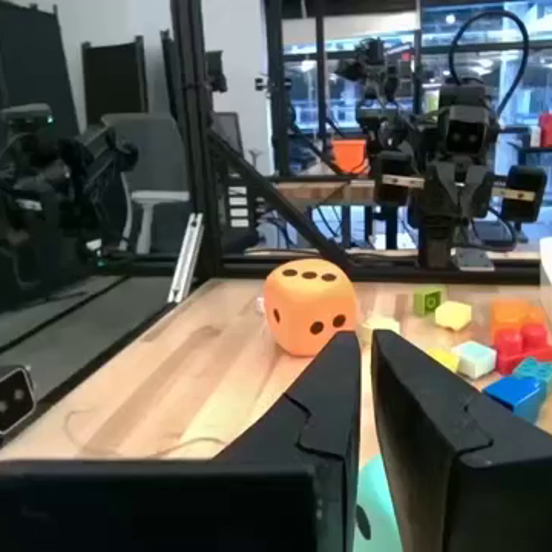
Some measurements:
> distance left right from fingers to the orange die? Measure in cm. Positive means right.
-3.2
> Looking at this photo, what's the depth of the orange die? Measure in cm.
51.3
